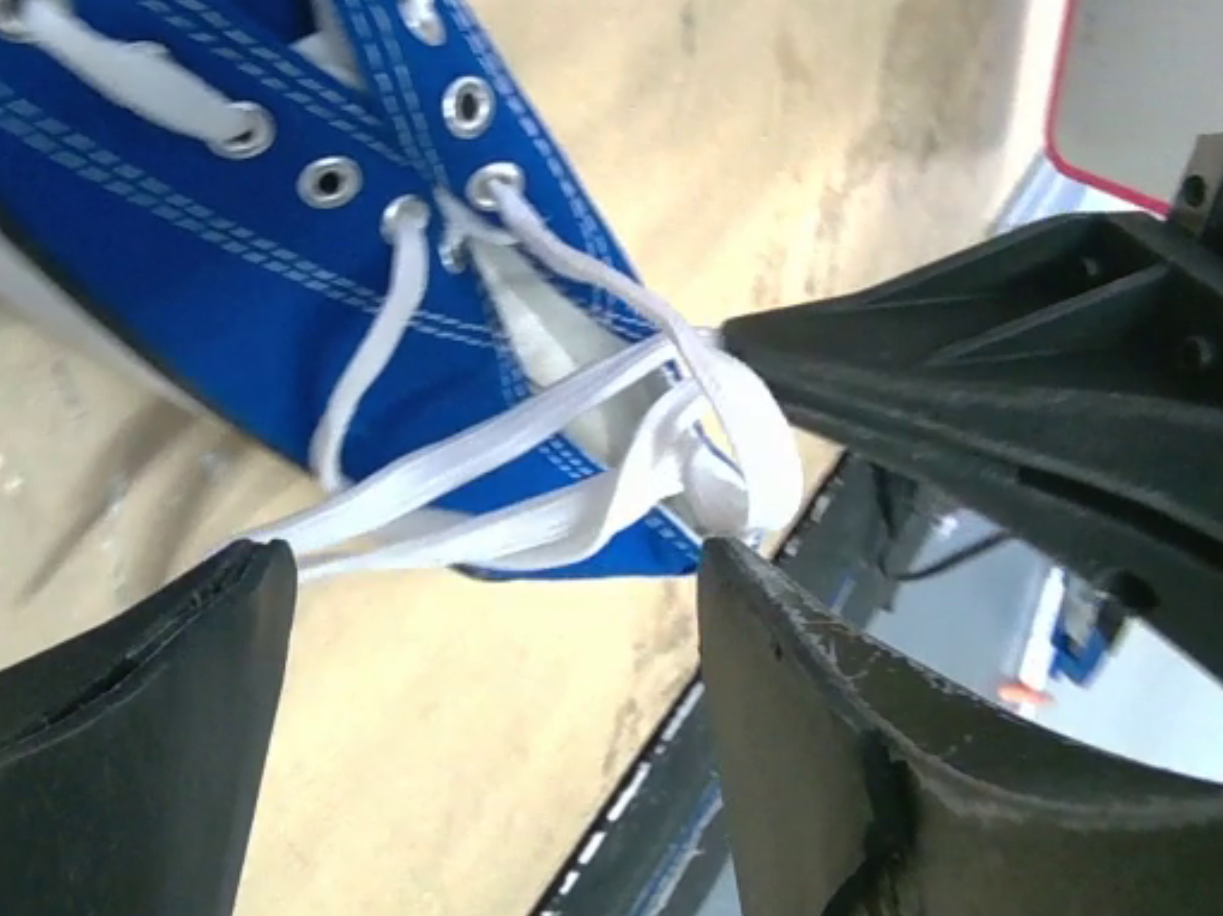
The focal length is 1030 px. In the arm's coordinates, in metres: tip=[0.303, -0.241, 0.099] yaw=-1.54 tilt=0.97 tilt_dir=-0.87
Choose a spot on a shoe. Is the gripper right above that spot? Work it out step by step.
Shoe: at (101, 34)
Going straight down, the gripper lands at: (172, 428)
Error right in the image: about -0.027 m
Error up in the image: about 0.072 m
Image right, in the arm's axes = (cos(yaw), sin(yaw)) = (cos(-1.54), sin(-1.54)) = (0.031, -1.000)
Image up, in the arm's axes = (-sin(yaw), cos(yaw)) = (1.000, 0.031)
Move = error right * image right + error up * image up = -0.027 * (0.031, -1.000) + 0.072 * (1.000, 0.031) = (0.071, 0.029) m
New position = tip + move = (0.303, -0.241) + (0.071, 0.029) = (0.374, -0.212) m
Distance to move = sqrt(0.071^2 + 0.029^2) = 0.077 m
Lined up (within 0.02 m)? 0.077 >= 0.02, so no
